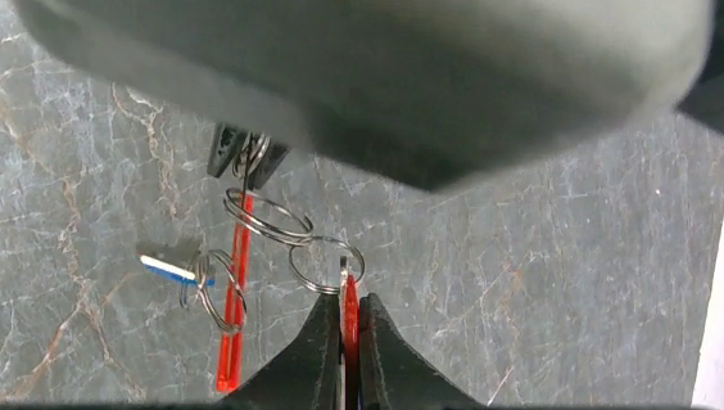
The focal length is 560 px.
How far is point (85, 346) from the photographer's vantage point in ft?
0.922

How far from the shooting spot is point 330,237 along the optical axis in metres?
0.346

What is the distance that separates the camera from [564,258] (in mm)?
460

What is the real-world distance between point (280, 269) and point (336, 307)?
20.7 centimetres

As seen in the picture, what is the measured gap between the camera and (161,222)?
0.293 metres

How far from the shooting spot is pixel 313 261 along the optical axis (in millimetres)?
342

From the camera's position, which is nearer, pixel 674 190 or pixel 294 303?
pixel 294 303

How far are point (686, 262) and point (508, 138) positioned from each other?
23.97 inches

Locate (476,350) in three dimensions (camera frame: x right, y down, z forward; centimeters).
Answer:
(8.9, 11.3, 42.4)

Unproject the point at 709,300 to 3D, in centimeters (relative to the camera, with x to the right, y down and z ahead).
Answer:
(37.3, 10.2, 59.0)

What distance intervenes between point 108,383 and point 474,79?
31.0 cm

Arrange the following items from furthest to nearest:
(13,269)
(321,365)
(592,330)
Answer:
(592,330) → (13,269) → (321,365)

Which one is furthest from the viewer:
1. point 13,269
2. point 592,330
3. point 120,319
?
point 592,330

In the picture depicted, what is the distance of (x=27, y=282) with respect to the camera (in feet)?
0.868

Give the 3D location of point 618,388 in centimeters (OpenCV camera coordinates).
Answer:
(24.9, 17.8, 52.8)

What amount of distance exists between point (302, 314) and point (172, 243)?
93mm

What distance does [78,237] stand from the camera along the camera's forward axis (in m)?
0.274

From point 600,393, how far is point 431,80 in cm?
56.1

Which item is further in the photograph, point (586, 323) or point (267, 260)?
point (586, 323)

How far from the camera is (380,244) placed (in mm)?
366

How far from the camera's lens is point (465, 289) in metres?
0.409

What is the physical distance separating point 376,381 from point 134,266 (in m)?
0.238

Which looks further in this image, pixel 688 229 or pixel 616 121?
pixel 688 229
